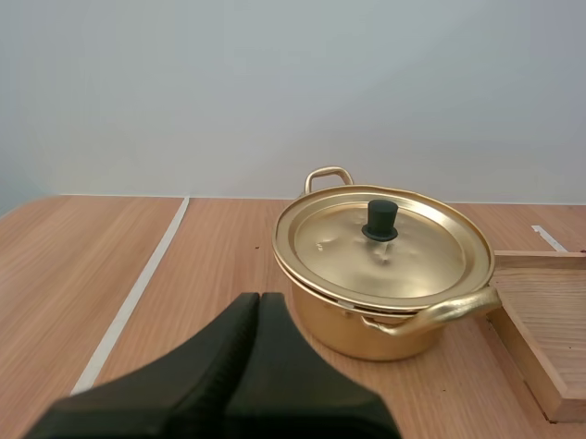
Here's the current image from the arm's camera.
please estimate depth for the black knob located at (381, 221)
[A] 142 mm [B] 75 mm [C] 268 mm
C
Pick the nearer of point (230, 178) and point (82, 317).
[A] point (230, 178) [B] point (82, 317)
B
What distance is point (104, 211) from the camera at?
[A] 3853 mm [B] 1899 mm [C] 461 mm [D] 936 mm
C
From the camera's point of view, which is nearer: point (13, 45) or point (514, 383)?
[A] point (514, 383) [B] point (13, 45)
A
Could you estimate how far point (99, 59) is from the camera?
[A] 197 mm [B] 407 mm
B
